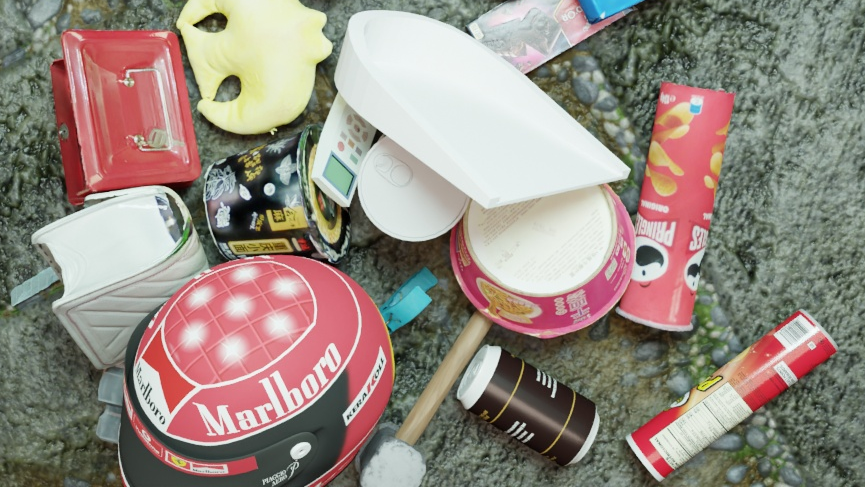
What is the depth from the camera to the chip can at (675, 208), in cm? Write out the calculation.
Edge pixels: (696, 87), (651, 327)
Physical span across the line of sight ~ 23.6 cm
Span in the image = sqrt((696 - 651)**2 + (327 - 87)**2) = 244 px
Focal length ~ 920 px
Distance from the camera = focal length * physical span / span in the image = 920 * 23.6 / 244 = 89.0 cm
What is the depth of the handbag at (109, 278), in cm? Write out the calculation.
Edge pixels: (52, 310), (190, 214)
Physical span across the line of sight ~ 16.0 cm
Span in the image = sqrt((190 - 52)**2 + (310 - 214)**2) = 168 px
Distance from the camera = focal length * physical span / span in the image = 920 * 16.0 / 168 = 87.6 cm
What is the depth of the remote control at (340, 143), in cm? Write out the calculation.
Edge pixels: (339, 93), (345, 207)
Physical span across the line of sight ~ 11.2 cm
Span in the image = sqrt((345 - 339)**2 + (207 - 93)**2) = 114 px
Distance from the camera = focal length * physical span / span in the image = 920 * 11.2 / 114 = 90.4 cm
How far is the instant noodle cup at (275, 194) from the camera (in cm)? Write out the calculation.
Edge pixels: (205, 214), (348, 215)
Physical span across the line of sight ~ 14.1 cm
Span in the image = sqrt((348 - 205)**2 + (215 - 214)**2) = 143 px
Distance from the camera = focal length * physical span / span in the image = 920 * 14.1 / 143 = 90.7 cm
